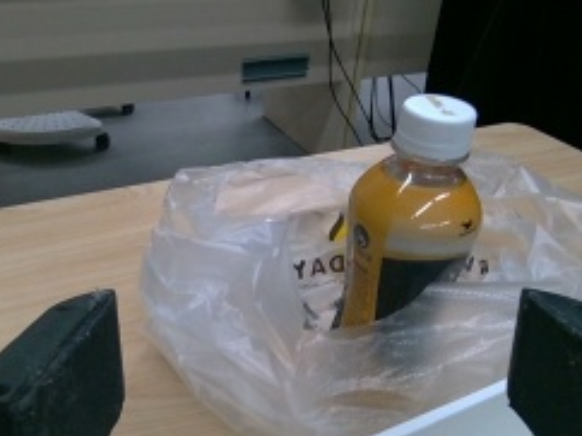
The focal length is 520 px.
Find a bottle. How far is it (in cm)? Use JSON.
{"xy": [417, 205], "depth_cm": 21.2}
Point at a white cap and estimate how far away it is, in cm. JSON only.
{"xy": [434, 133], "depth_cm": 20.1}
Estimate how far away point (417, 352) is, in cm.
20.6
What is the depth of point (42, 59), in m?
1.25
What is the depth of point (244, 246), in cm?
26.0
